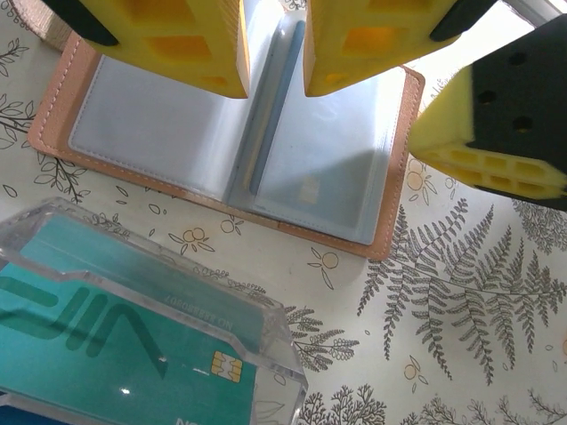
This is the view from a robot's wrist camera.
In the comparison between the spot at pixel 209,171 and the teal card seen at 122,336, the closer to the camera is the teal card seen at 122,336.
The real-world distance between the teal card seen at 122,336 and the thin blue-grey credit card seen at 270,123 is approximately ten centimetres.
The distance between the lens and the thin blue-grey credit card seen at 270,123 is fifteen centimetres.
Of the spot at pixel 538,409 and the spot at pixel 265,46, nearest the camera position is the spot at pixel 265,46.
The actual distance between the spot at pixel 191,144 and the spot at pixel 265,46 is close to five centimetres.
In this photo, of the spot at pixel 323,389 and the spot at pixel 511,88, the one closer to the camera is the spot at pixel 511,88.
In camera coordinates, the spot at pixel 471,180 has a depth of sixteen centimetres.
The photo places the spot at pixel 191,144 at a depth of fourteen centimetres.
